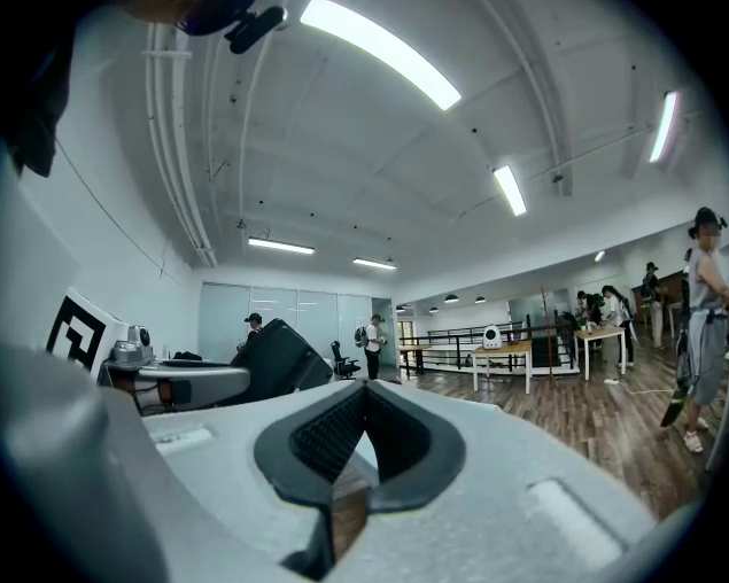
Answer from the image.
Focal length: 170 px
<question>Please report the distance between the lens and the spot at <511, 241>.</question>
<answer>About 3.006 m.</answer>
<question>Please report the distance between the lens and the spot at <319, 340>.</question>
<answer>About 3.939 m.</answer>
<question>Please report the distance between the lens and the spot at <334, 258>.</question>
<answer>About 4.603 m.</answer>
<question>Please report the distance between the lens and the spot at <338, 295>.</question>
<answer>About 4.459 m.</answer>
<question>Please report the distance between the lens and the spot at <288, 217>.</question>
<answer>About 3.198 m.</answer>
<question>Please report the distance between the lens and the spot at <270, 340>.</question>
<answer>About 0.171 m.</answer>
